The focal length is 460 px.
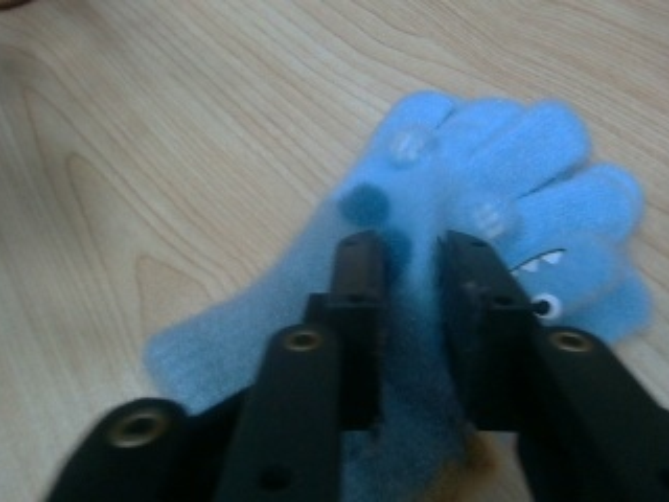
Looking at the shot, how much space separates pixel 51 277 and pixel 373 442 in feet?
0.393

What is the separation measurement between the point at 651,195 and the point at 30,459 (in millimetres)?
186

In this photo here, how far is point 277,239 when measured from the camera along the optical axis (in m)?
0.141

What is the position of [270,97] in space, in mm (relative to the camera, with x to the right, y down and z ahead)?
(-24, -57, 172)

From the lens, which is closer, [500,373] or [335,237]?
[500,373]

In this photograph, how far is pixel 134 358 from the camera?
0.131m

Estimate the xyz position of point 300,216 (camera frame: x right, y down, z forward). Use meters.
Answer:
(-0.011, -0.011, 0.144)

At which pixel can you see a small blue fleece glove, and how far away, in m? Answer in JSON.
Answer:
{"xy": [519, 178], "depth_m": 0.104}

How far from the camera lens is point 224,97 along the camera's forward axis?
0.175 metres

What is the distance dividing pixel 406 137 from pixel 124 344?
9.8cm

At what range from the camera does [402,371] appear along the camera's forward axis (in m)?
0.087

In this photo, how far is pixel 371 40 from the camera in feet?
0.583

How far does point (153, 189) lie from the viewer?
159 mm

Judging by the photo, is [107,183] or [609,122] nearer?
[609,122]

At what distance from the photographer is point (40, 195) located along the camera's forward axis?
167 mm

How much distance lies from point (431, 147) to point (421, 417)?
0.063 m

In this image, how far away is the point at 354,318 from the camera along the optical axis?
7.3 cm

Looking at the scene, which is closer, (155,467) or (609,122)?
(155,467)
